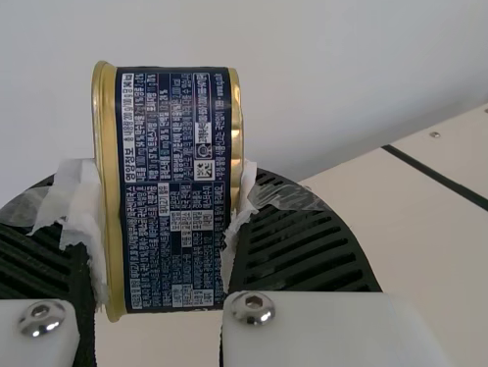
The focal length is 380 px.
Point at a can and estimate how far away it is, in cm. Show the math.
Position in the image: (168, 124)
Edges: (165, 68), (176, 310)
Size in pixels = sqrt((176 - 165)^2 + (310 - 68)^2) = 242 px
Real size ≈ 7.8 cm
Depth = focal length * real size / size in pixels = 380 * 7.8 / 242 = 12.2 cm
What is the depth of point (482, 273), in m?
0.399
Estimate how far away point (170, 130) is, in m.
0.115
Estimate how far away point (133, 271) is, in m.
0.122
